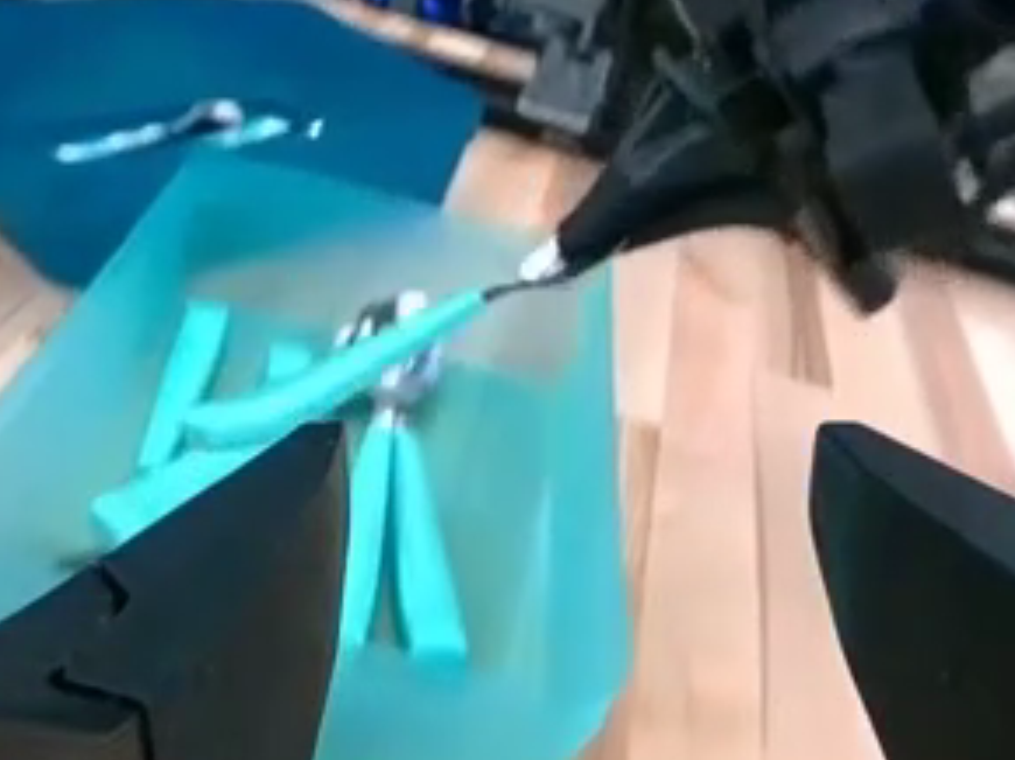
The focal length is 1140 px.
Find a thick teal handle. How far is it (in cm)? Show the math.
Pixel: (236, 422)
Edges: (194, 440), (464, 323)
Size in pixels = sqrt((464 - 194)^2 + (440 - 323)^2) = 294 px
Real size ≈ 11.2 cm
Depth = focal length * real size / size in pixels = 1140 * 11.2 / 294 = 43.4 cm
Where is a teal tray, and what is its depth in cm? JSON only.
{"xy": [274, 243], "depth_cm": 49.0}
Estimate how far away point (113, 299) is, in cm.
39.5
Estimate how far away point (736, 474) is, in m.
0.489
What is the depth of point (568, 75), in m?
0.836
